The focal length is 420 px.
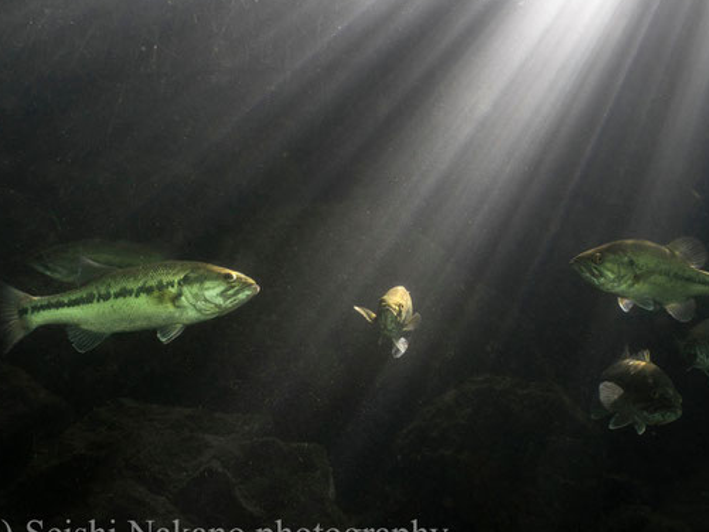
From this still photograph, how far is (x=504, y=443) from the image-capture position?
5.31m

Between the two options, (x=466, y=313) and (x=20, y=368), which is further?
(x=466, y=313)

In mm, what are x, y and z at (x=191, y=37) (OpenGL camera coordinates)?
(-3571, 5041, -9385)

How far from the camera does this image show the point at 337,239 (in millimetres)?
7266

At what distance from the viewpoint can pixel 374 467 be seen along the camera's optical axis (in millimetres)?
6357

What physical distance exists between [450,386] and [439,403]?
122 cm

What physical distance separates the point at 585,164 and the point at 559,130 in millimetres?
1168

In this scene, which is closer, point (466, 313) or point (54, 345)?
point (54, 345)

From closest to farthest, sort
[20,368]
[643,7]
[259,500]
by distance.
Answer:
[259,500]
[20,368]
[643,7]

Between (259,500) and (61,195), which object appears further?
(61,195)

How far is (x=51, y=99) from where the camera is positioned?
8.54 meters

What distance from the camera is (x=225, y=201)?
7.22 metres

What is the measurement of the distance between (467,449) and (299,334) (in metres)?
2.79

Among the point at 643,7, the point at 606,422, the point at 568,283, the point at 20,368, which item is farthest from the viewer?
the point at 643,7

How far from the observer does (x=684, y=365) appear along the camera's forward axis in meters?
7.53

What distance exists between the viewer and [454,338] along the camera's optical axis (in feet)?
23.8

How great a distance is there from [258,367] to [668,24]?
494 inches

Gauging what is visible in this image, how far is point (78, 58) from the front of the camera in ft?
29.1

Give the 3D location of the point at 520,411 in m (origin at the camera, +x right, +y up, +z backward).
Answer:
(2.15, -1.87, -5.45)

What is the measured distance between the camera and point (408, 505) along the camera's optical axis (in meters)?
5.06

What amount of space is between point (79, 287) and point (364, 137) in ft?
23.2

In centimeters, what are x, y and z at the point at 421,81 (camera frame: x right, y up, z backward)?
(163, 450, -1025)

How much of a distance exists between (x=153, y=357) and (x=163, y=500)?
2.40 meters
